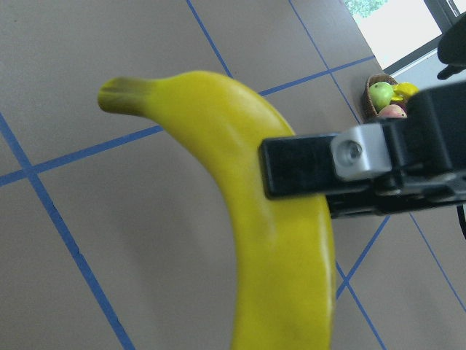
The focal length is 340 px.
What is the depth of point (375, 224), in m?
0.790
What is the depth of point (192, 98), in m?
0.140
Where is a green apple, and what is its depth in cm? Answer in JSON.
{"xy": [381, 91], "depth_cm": 95.2}
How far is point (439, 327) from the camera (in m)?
0.815
